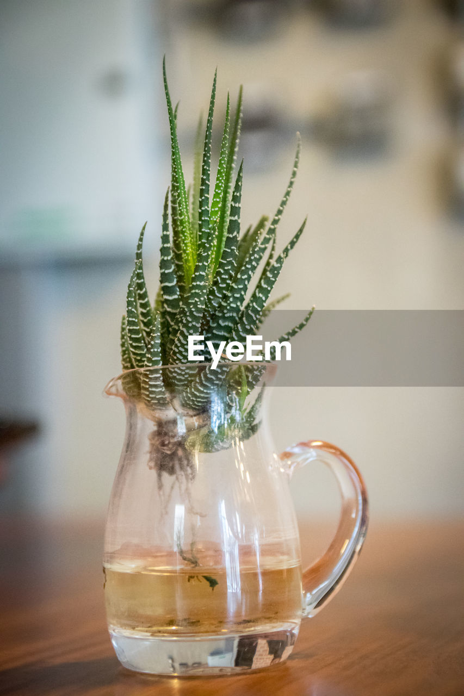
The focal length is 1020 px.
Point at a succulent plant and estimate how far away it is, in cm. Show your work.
Pixel: (204, 284)
Edge pixels: (185, 454), (215, 75)
Span in the image = sqrt((215 - 185)**2 + (454 - 75)**2) = 380 px
Physical span ~ 15.0 cm
Depth = focal length * physical span / span in the image = 1020 * 15.0 / 380 = 40.3 cm
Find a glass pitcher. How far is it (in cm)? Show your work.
Pixel: (215, 527)
Edge pixels: (208, 365), (216, 671)
Span in the image = sqrt((216 - 208)**2 + (671 - 365)**2) = 306 px
Physical span ~ 11.5 cm
Depth = focal length * physical span / span in the image = 1020 * 11.5 / 306 = 38.3 cm
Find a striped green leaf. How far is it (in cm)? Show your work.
Pixel: (180, 194)
Edge pixels: (163, 58), (188, 284)
Span in the image = sqrt((188 - 163)**2 + (284 - 58)**2) = 227 px
Physical span ~ 9.4 cm
Depth = focal length * physical span / span in the image = 1020 * 9.4 / 227 = 42.2 cm
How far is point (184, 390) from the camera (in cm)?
38.4
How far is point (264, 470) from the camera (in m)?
0.394
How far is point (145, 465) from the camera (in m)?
0.389
